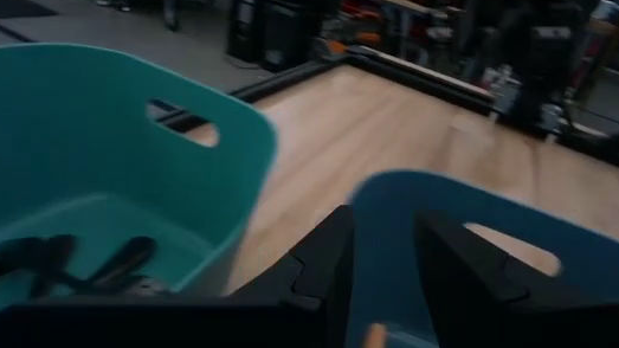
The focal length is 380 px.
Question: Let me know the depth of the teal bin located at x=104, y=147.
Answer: 11.2 inches from the camera.

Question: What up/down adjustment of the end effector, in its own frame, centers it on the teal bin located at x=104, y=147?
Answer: Go 1.3 inches down.

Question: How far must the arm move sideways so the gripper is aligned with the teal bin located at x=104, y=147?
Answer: Around 7.8 inches left.

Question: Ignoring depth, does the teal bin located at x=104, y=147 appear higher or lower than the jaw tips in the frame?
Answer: In the frame, the teal bin located at x=104, y=147 appears higher than the jaw tips.

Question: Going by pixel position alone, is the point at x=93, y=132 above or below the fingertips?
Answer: In the picture, the point at x=93, y=132 is above the fingertips.

